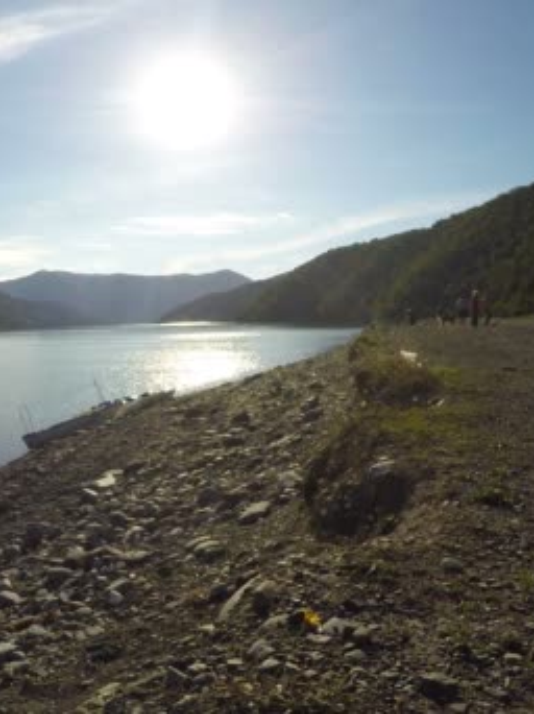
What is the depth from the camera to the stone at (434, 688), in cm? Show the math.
Opposite edges: (415, 678), (459, 697)
True size parallel to the image plane ≈ 37.4 cm
Size in pixels = sqrt((459 - 415)^2 + (697 - 678)^2) = 48 px
Focal length ≈ 740 px
Distance from the camera = focal length * true size / size in pixels = 740 * 37.4 / 48 = 576.6 cm
